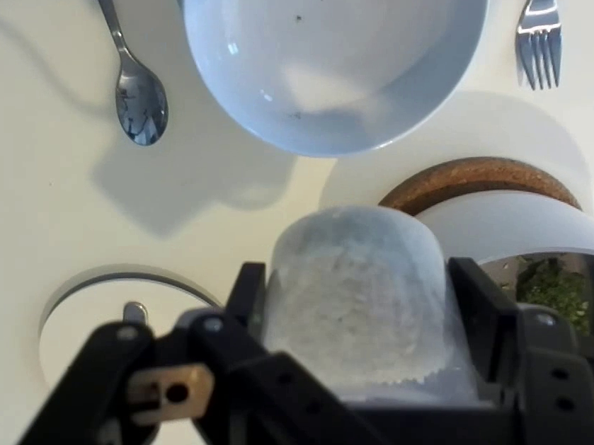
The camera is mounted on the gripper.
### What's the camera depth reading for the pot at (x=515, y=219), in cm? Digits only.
33.8

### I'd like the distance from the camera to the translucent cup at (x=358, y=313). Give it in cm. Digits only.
13.5

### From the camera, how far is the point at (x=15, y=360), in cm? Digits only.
50.4

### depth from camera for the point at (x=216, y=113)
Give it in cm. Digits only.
39.4

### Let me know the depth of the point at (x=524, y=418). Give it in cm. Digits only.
8.8

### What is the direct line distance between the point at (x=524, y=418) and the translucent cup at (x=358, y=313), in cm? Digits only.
5.2

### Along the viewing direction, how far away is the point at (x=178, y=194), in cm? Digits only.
42.3

